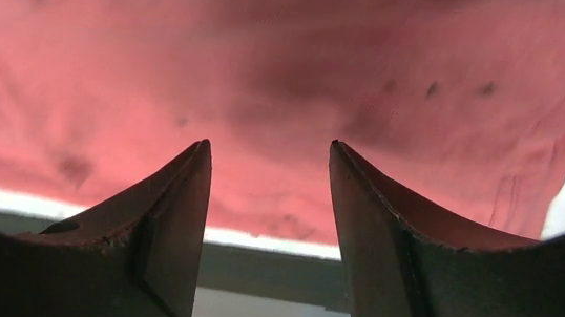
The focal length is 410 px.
The distance between the lens and the dusty rose-red t-shirt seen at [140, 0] is 130 millimeters.
Measured left/right from the fingertips, the dusty rose-red t-shirt sits 41 millimeters left.
